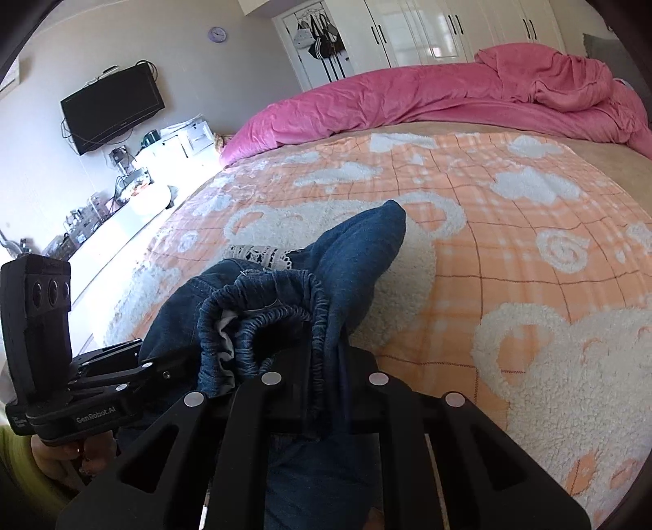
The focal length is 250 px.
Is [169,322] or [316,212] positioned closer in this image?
[169,322]

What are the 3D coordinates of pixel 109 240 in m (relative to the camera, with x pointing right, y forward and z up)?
(-1.190, 1.005, 0.153)

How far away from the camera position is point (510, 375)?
107 mm

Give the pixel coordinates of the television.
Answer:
(111, 108)

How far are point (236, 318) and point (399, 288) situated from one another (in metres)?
0.133

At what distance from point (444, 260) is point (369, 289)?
11.5 centimetres

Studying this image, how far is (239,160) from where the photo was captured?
3.191ft

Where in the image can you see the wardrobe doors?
(440,30)

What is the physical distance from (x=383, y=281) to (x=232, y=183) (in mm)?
593

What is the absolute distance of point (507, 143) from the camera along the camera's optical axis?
343 millimetres

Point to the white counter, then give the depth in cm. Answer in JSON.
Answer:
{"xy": [135, 228], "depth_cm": 114.0}

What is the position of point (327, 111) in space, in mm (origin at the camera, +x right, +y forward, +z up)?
(13, 727, 531)

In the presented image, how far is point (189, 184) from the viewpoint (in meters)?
1.452

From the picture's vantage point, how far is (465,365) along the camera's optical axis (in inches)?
4.98

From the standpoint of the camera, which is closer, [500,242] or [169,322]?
[169,322]

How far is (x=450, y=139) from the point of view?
1.304 ft

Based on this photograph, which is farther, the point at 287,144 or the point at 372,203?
the point at 287,144

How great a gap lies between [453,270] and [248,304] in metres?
0.163

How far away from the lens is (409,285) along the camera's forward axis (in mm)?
196

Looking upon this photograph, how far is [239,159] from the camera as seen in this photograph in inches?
38.39
